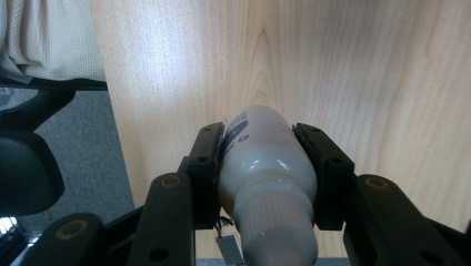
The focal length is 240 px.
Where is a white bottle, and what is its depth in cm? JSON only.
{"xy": [267, 186], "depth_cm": 6.7}
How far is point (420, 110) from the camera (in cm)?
20.4
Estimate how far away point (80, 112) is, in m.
0.833
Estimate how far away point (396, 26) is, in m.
0.177
